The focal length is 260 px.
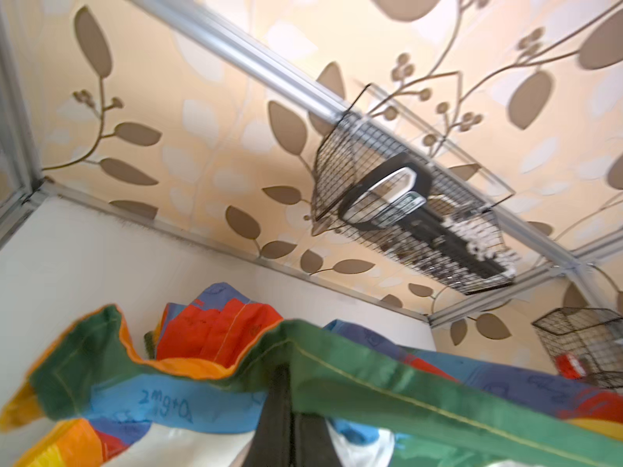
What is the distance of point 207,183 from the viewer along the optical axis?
56.7 centimetres

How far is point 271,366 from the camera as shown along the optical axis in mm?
100

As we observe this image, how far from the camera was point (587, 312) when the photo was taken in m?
0.650

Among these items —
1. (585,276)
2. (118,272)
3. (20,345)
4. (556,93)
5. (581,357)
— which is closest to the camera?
(20,345)

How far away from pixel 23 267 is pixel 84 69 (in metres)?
0.330

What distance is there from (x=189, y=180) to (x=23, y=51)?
29.2cm

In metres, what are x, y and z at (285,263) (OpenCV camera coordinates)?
(-0.077, 0.081, 0.751)

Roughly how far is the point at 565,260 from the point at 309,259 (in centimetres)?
62.6

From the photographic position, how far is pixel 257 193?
1.908 feet

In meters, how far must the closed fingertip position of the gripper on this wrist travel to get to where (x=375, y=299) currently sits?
0.795

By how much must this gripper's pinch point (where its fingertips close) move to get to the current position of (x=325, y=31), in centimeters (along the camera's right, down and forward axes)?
(2.6, -31.6, 27.5)

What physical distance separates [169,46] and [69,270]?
40.4cm

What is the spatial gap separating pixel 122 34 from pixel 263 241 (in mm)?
466

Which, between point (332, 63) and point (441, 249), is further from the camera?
point (441, 249)

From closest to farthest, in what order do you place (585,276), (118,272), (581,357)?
(118,272) → (581,357) → (585,276)

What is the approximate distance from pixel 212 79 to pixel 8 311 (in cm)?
47.0

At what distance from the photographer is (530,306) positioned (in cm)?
77.5

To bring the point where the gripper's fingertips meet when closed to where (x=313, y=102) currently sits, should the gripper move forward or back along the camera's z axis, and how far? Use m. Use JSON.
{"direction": "forward", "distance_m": 0.336}

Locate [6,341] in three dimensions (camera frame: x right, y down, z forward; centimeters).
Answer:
(-45.6, 15.1, 35.5)

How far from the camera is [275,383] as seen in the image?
8.2cm

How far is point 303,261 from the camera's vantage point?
743 mm

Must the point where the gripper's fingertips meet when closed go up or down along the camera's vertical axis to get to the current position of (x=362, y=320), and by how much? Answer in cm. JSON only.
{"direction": "down", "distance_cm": 18.5}

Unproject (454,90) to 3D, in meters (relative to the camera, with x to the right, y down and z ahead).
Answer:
(0.218, -0.207, 0.420)

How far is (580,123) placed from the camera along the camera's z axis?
1.527 ft

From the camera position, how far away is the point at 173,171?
54.3 cm

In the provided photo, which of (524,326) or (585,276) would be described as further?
(524,326)

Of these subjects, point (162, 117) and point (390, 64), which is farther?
point (162, 117)
